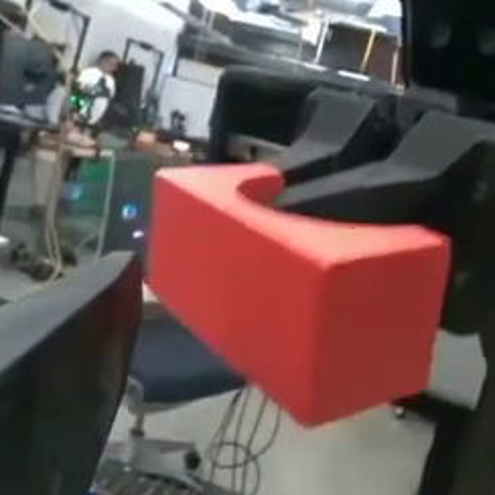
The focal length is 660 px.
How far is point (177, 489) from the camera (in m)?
0.76
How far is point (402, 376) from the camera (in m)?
0.12
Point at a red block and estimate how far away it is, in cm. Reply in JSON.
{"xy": [305, 293], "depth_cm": 10.5}
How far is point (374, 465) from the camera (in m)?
2.75
